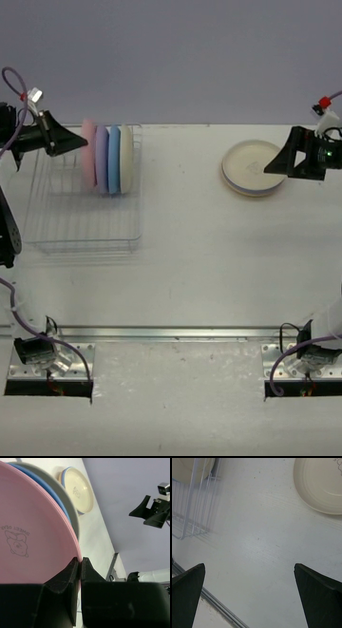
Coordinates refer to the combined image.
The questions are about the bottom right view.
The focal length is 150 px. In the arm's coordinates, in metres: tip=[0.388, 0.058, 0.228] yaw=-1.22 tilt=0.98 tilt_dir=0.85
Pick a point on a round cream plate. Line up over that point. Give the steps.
Round cream plate: pixel (332, 485)
Where the gripper would land: (309, 551)
Error right in the picture ≈ 0.052 m
Error up in the picture ≈ 0.131 m
Picture right, in the arm's axes = (cos(yaw), sin(yaw)) = (cos(-1.22), sin(-1.22)) = (0.344, -0.939)
Picture up, in the arm's axes = (-sin(yaw), cos(yaw)) = (0.939, 0.344)
Move = error right × picture right + error up × picture up = 0.052 × (0.344, -0.939) + 0.131 × (0.939, 0.344) = (0.141, -0.004) m
Goal = tip + move = (0.388, 0.058) + (0.141, -0.004) = (0.529, 0.054) m
Distance to move = √(0.141² + (-0.004)²) = 0.141 m
Already lined up (within 0.02 m)? 0.141 ≥ 0.02, so no
